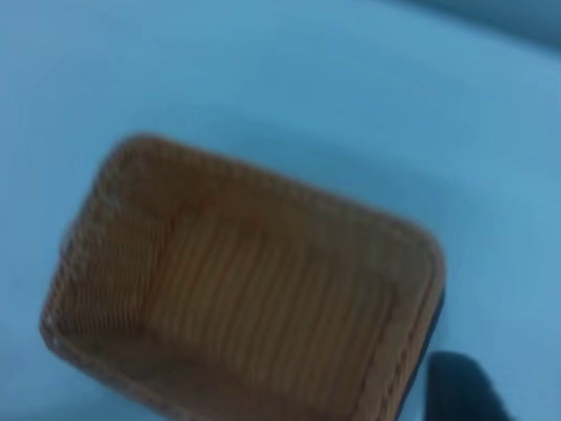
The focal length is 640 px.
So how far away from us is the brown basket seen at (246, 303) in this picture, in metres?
Maybe 0.566 metres.
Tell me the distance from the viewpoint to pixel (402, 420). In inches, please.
21.2 inches.
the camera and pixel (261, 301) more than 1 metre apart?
no
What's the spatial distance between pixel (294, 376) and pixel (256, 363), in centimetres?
Roughly 3.4 centimetres in a straight line.
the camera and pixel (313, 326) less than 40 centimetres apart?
no
